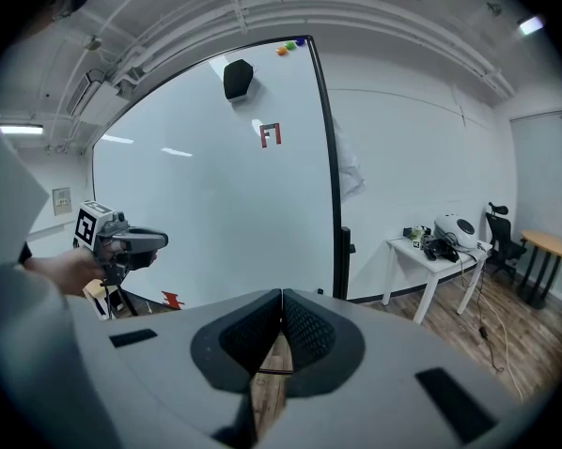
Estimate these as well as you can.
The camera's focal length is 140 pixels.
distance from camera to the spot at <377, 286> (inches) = 52
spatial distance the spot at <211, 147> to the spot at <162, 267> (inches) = 19
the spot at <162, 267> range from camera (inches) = 17
